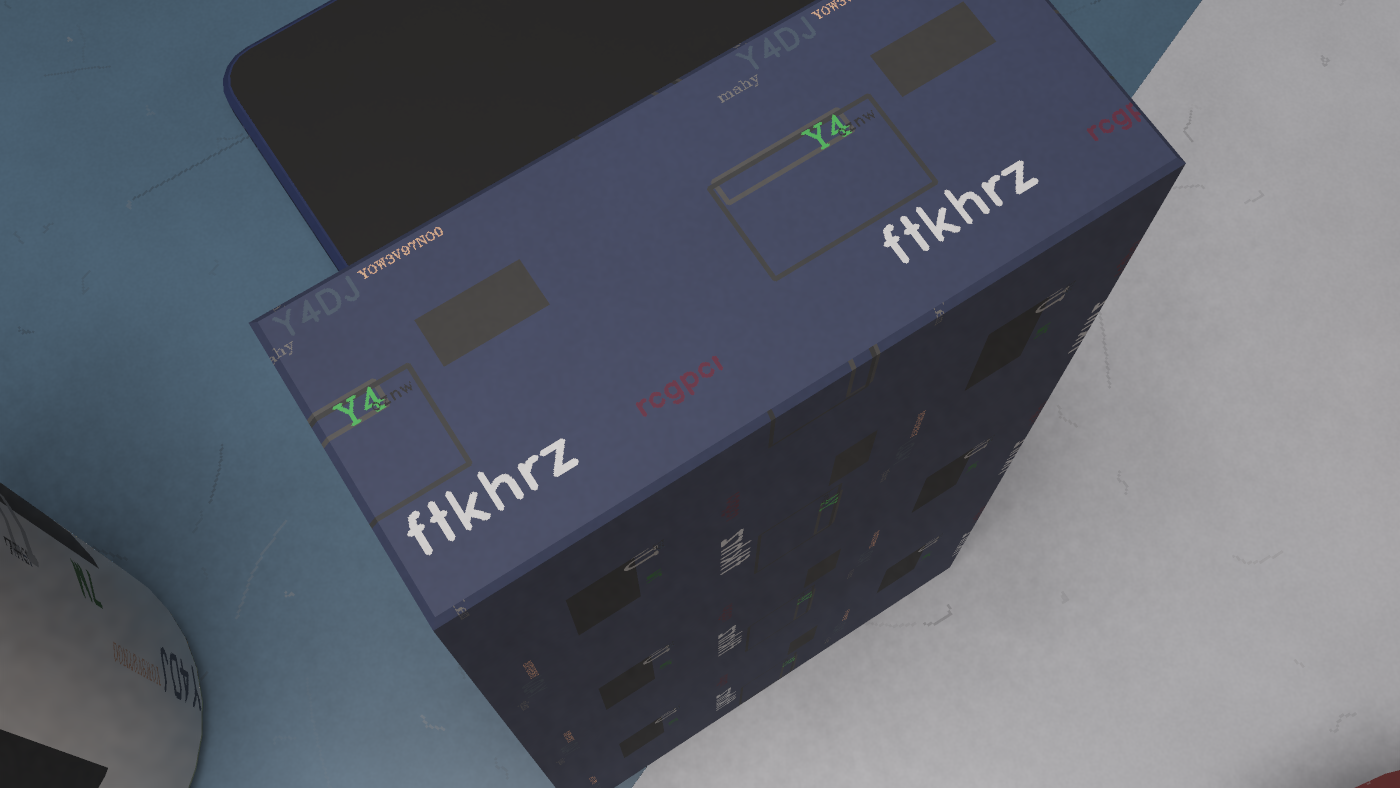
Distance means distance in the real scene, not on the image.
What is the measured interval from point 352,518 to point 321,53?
104mm

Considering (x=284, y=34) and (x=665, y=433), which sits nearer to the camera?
(x=665, y=433)

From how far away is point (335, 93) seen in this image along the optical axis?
354mm

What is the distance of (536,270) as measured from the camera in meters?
0.160

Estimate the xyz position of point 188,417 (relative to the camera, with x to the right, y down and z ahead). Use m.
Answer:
(-0.106, 0.005, 0.338)

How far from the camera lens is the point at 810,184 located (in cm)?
16.3

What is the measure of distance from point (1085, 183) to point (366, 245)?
209 millimetres

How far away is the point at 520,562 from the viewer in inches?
5.92

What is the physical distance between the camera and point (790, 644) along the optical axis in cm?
28.7

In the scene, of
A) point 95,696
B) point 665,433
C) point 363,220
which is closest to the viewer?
point 665,433

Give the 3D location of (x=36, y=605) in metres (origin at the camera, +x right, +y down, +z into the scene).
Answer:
(-0.096, 0.031, 0.236)

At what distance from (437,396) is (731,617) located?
3.42 inches

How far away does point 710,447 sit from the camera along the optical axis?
15.4cm

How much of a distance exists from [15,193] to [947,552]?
21.4 centimetres

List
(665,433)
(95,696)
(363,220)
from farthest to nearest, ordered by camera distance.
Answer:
(363,220) → (95,696) → (665,433)

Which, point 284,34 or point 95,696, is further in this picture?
point 284,34

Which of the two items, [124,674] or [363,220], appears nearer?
[124,674]

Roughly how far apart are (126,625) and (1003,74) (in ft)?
0.602

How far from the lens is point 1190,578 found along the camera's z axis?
32.6cm

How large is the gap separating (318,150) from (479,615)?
0.217 meters

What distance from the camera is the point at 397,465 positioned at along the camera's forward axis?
0.504 feet

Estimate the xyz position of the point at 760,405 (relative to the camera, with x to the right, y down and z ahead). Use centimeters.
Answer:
(0.6, 0.1, 15.6)

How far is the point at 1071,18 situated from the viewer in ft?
1.211
